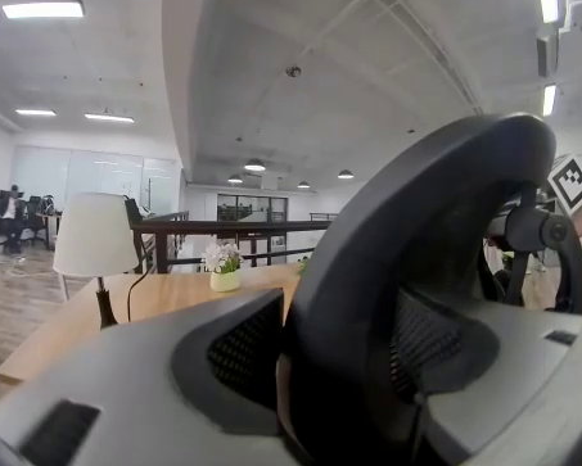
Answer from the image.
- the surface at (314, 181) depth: 6509mm
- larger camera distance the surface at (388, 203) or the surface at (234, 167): The surface at (234, 167)
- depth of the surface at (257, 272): 1113mm
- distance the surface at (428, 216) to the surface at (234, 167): 7151mm
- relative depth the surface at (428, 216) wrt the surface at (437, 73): -1945mm
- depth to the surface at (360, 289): 90mm
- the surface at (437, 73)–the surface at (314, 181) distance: 4884mm
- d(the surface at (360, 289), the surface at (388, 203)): 44mm
